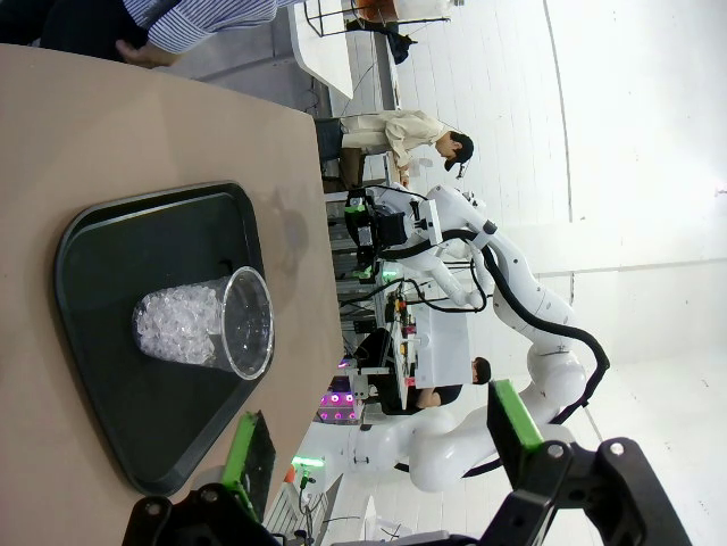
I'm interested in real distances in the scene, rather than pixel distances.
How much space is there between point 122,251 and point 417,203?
50.4 cm

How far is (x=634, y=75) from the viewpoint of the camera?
294.9 cm

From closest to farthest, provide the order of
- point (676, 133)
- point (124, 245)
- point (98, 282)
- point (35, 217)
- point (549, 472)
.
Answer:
point (549, 472)
point (35, 217)
point (98, 282)
point (124, 245)
point (676, 133)

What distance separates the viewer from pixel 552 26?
117.25 inches

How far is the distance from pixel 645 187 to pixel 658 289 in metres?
1.060

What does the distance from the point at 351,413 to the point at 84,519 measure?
9.897 ft

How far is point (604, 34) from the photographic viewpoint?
9.466 ft

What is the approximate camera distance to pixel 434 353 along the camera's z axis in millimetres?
2701

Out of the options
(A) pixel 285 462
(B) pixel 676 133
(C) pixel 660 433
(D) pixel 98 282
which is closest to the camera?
(D) pixel 98 282

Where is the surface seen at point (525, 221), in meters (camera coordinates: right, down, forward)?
(1.420, -0.702, 3.617)

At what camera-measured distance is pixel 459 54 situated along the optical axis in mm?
3240

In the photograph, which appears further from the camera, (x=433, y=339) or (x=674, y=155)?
(x=674, y=155)

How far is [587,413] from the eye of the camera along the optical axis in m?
3.150

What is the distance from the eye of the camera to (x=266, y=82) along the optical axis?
2461 mm

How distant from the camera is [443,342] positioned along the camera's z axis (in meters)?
2.702

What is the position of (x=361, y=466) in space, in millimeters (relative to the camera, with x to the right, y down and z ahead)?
(-28, 394, 891)

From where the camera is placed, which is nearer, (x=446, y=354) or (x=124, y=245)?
(x=124, y=245)

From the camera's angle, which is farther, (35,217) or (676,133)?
(676,133)

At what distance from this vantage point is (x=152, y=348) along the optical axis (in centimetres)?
31.6

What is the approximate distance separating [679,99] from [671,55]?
1.558 ft

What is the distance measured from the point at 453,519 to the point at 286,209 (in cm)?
233.8

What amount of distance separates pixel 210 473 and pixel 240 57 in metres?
2.290

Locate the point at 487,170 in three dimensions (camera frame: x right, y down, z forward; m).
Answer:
(1.046, -1.157, 3.539)
